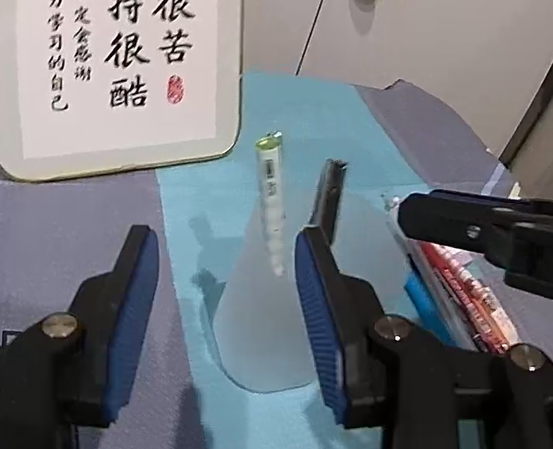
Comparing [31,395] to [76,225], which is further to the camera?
[76,225]

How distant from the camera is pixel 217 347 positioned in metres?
0.251

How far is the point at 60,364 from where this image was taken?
0.238 feet

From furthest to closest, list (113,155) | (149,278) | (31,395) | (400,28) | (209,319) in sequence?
1. (400,28)
2. (113,155)
3. (209,319)
4. (149,278)
5. (31,395)

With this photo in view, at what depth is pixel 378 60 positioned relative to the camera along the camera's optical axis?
70.6 centimetres

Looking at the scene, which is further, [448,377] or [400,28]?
[400,28]

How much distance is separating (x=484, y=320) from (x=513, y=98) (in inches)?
27.42

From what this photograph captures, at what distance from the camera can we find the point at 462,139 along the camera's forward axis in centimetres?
52.2

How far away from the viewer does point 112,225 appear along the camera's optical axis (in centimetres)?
28.5

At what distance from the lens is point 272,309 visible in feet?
0.639

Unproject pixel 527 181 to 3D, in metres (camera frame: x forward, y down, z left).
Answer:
(0.958, -0.070, -0.588)

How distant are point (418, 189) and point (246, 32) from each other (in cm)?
37.0

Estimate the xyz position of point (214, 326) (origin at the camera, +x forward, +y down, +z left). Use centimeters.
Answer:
(25.7, 5.9, 3.4)

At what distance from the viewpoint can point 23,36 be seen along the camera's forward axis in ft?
0.782

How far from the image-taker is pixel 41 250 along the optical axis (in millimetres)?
252

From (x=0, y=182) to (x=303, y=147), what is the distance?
258 millimetres

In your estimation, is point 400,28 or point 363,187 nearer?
point 363,187

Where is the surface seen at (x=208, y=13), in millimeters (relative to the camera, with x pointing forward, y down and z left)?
(307, -153, 49)

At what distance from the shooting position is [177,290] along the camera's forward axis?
26.9 cm

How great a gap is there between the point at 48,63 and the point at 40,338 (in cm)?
24.2

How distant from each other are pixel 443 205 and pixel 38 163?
0.250m

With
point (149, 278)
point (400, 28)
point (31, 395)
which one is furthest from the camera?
point (400, 28)

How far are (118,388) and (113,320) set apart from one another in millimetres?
14
